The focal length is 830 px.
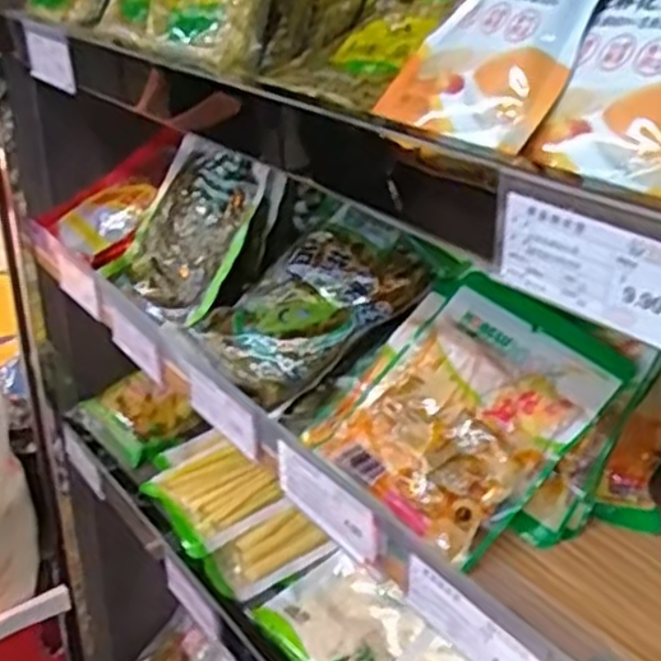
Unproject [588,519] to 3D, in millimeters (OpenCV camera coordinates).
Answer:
(159, 116, 518)

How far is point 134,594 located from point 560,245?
1.079 metres

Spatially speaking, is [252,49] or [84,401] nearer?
[252,49]

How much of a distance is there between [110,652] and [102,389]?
47.3 centimetres

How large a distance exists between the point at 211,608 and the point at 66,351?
0.383 m

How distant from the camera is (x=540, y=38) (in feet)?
1.224

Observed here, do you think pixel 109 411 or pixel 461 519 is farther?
pixel 109 411

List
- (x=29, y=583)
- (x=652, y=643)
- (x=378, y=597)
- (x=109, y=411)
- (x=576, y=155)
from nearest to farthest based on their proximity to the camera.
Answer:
(x=576, y=155)
(x=652, y=643)
(x=378, y=597)
(x=109, y=411)
(x=29, y=583)

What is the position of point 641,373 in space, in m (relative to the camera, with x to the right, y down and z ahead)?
(0.186, 0.026, 0.503)

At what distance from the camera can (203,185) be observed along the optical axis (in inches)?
29.81

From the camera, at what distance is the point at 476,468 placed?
50.3cm

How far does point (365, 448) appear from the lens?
0.540 meters

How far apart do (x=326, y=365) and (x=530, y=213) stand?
30.3 cm

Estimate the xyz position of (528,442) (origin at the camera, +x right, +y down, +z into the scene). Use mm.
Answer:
(118, 67, 501)

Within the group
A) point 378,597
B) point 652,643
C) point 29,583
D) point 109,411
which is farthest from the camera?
point 29,583

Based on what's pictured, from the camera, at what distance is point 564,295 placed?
0.328 m

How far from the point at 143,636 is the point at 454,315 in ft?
2.982

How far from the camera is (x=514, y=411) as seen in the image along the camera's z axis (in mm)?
511

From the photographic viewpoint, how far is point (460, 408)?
0.523 m

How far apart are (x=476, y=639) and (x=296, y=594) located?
13.78 inches

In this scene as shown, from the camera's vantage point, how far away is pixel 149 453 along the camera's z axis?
95.2cm

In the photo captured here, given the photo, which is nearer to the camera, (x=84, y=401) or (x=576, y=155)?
(x=576, y=155)

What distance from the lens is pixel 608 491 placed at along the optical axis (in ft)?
1.719
